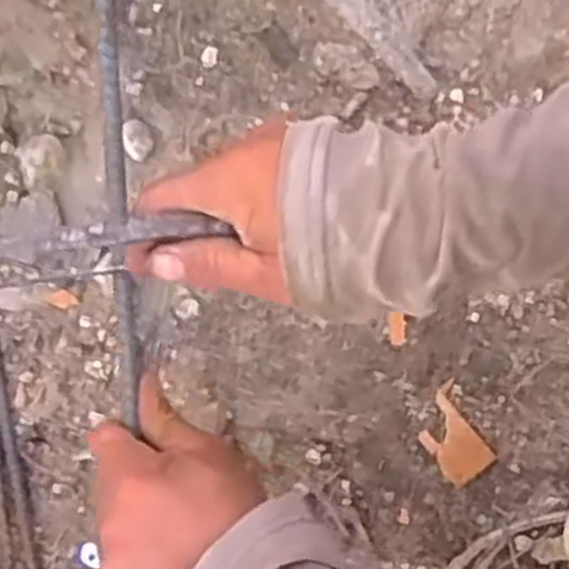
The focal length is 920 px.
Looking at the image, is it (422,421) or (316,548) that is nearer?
(316,548)

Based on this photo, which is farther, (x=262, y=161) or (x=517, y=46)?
(x=517, y=46)

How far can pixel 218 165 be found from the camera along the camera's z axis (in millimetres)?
370

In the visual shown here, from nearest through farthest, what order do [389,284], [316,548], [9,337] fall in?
[389,284] → [316,548] → [9,337]

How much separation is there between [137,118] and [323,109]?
0.12 m

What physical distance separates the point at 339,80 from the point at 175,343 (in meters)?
0.20

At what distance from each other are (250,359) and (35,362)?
0.448 feet

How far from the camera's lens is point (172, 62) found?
59.9 cm

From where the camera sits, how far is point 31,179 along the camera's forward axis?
0.57m

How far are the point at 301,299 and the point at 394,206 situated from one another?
2.06 inches

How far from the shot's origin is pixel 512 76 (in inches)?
24.10

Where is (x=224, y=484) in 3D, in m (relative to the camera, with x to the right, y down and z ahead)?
(-0.030, 0.100, 0.448)

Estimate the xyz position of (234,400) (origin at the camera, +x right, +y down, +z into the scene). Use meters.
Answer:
(-0.032, 0.075, 0.585)

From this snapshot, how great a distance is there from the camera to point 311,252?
0.36 metres

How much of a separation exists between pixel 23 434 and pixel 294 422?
0.17 metres

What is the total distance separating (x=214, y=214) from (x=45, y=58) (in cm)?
28.5

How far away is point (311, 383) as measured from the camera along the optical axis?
1.918 feet

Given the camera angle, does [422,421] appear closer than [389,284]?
No

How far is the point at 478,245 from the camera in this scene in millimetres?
362

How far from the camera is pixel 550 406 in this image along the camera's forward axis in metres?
0.59

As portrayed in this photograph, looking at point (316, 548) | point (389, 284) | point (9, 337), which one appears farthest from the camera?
point (9, 337)

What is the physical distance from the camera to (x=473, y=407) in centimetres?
58.7

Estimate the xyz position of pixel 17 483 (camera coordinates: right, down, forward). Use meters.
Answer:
(-0.173, 0.129, 0.581)
